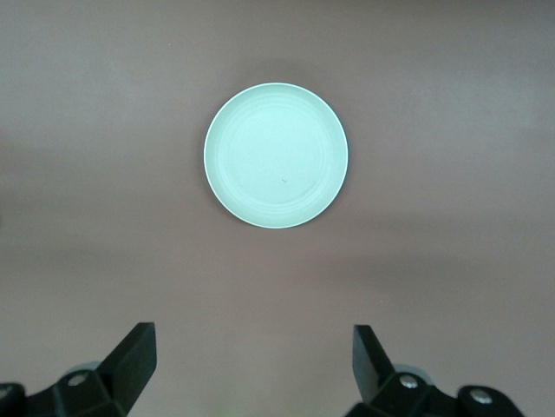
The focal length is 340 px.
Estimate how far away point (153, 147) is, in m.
0.542
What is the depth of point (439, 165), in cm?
55.5
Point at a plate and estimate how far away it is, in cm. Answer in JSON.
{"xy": [276, 155], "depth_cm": 54.4}
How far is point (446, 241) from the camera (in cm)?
57.7
